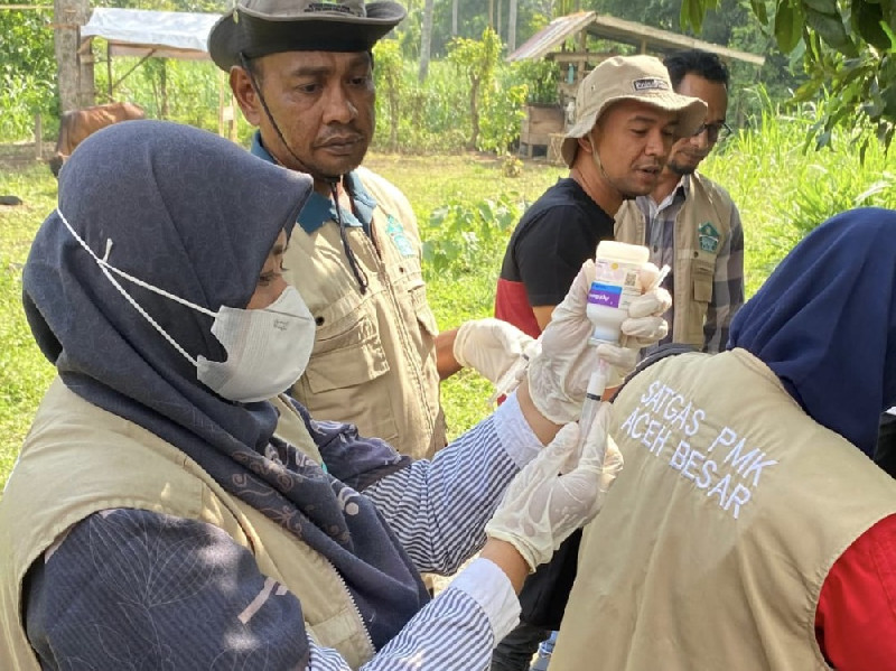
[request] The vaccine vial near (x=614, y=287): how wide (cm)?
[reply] Maybe 5 cm.
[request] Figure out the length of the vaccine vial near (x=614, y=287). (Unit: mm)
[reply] I'd guess 95 mm.
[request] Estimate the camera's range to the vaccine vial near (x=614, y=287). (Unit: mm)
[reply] I'd say 1277 mm.
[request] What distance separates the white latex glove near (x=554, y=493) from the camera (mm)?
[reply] 1209 mm from the camera.
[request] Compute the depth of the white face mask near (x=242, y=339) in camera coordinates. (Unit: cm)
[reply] Estimated at 113 cm.
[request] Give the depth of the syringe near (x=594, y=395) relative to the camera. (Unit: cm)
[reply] The camera is 129 cm from the syringe near (x=594, y=395).
